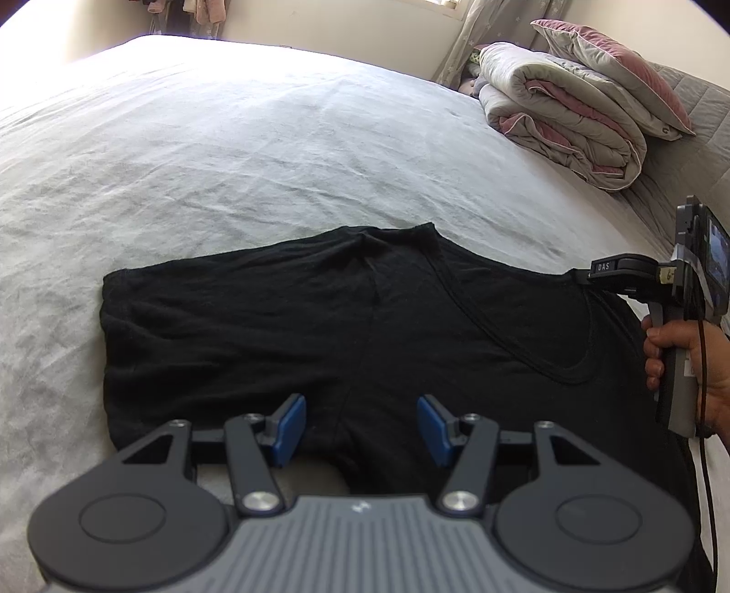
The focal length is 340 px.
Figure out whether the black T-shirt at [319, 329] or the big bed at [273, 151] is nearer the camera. The black T-shirt
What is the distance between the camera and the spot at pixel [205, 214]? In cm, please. 24.0 cm
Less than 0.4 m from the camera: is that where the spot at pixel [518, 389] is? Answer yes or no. Yes
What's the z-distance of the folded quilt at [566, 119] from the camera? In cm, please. 67.2 cm
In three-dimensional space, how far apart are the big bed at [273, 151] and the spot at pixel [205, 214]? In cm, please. 14.4 cm
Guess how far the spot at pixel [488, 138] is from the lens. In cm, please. 65.4 cm
